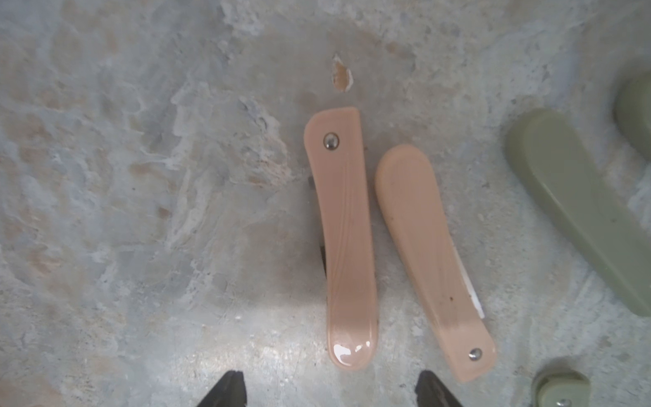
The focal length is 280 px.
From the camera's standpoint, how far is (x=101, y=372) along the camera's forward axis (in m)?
0.125

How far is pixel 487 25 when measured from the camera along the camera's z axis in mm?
110

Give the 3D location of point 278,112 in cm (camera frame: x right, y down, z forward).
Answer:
(-1.9, -3.3, 11.3)

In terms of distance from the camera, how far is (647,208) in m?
0.119

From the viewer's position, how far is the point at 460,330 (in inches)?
4.52

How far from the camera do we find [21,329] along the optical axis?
0.122 metres

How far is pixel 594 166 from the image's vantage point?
108 mm

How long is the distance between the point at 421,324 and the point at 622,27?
137 mm

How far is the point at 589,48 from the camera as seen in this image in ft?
0.366

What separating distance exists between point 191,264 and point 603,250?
0.173 metres

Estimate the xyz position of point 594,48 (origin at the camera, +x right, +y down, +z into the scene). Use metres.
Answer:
(0.106, -0.056, 0.112)

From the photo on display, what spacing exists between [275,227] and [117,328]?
8.4 cm

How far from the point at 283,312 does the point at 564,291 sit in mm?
129

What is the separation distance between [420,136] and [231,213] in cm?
8.3

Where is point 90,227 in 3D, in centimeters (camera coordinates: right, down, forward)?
(-9.8, 1.0, 11.7)

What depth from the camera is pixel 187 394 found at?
0.416ft

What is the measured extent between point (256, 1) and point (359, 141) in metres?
0.062

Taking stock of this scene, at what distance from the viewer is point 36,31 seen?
0.109 m
